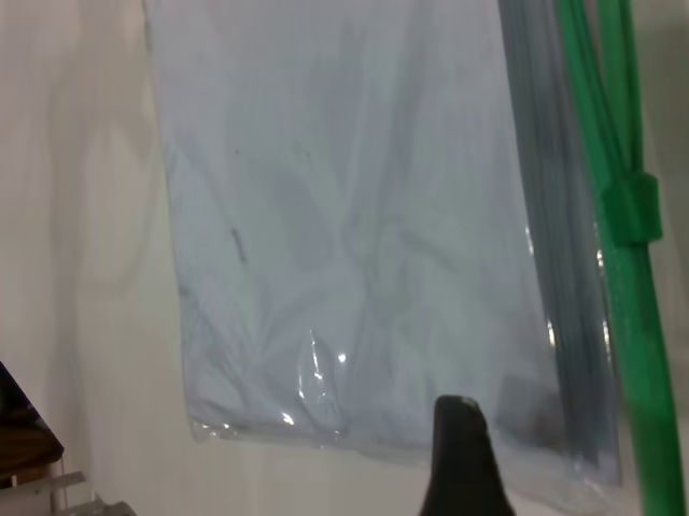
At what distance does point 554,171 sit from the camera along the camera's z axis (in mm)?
148

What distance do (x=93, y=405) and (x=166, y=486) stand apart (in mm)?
119

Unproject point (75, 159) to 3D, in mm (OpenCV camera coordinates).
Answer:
(-168, -67, 423)

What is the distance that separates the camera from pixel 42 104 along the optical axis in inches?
18.46

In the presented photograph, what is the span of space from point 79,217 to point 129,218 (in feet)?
0.293

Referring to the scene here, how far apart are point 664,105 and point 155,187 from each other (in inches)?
10.02

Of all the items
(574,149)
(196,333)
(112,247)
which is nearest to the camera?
(574,149)

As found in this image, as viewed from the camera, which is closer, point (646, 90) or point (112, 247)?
point (646, 90)

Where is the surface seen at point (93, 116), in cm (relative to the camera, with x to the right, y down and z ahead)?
(-14.4, -8.7, 38.8)

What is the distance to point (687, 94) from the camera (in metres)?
0.125

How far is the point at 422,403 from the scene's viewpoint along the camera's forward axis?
19.2cm

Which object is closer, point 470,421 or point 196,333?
point 470,421

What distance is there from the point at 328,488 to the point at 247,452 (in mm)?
61

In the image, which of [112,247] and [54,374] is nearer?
[112,247]

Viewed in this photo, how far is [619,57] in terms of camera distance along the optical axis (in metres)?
0.129

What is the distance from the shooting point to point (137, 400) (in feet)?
1.278

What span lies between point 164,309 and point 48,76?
8.39 inches

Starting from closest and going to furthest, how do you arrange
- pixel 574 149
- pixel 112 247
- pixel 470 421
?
pixel 470 421, pixel 574 149, pixel 112 247

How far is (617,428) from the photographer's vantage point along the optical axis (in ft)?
0.470

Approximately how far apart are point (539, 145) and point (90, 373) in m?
0.388

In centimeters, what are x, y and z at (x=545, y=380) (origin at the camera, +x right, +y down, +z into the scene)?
(4.9, 2.8, 15.7)

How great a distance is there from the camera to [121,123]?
1.164 ft

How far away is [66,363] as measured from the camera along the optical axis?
0.500 m
